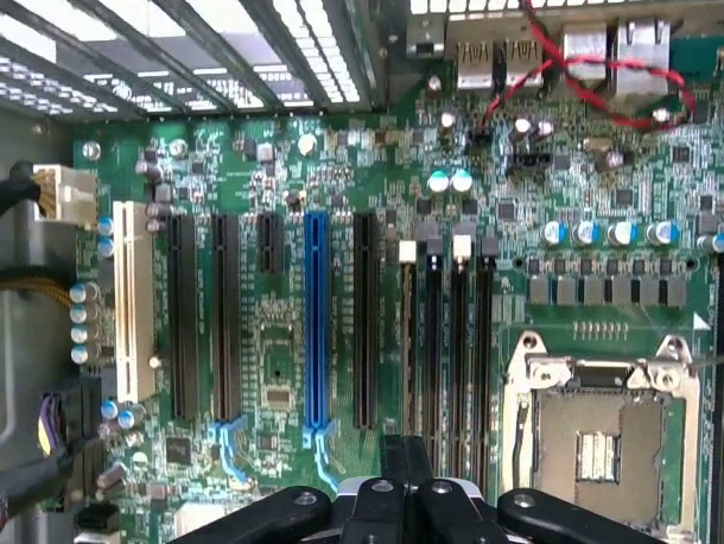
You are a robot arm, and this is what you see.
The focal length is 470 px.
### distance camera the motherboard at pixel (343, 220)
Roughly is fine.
20cm.

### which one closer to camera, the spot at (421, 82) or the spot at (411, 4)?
The spot at (411, 4), I think.

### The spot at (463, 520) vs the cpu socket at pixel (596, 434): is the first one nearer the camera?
yes

